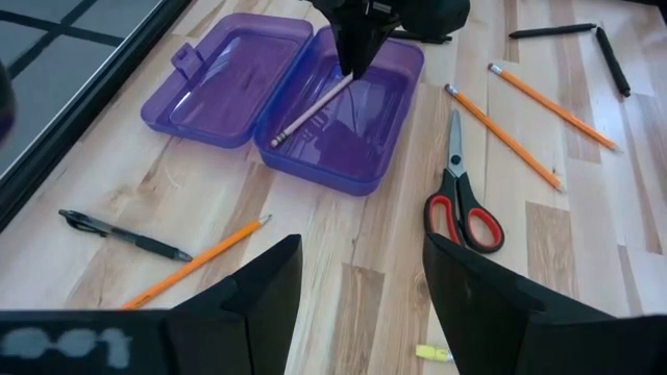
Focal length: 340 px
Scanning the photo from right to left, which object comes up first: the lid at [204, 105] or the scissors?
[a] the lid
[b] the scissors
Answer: [b]
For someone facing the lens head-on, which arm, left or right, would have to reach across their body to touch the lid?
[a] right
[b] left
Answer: [b]
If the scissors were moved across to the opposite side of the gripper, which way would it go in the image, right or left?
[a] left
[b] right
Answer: [a]
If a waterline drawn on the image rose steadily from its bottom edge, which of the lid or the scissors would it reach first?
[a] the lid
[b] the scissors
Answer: [b]
